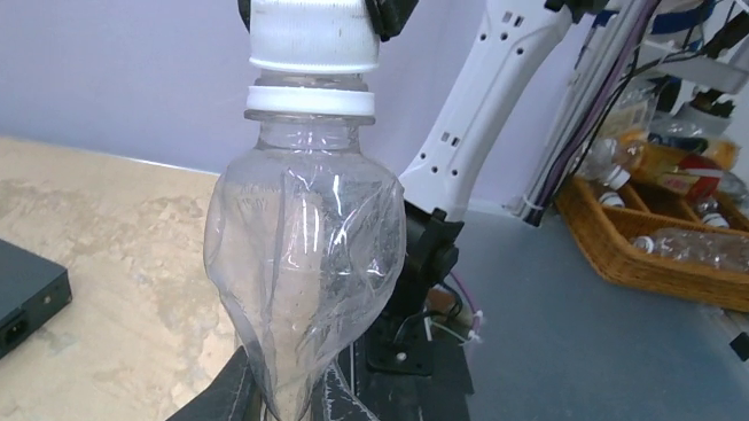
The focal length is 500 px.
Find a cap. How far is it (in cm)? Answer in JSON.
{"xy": [313, 37], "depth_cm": 10.5}
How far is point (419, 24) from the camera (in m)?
0.65
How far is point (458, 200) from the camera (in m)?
0.46
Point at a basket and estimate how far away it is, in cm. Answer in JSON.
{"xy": [603, 226], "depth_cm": 70.7}
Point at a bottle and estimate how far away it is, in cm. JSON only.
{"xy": [732, 252], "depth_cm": 72.2}
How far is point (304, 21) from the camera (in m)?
0.10
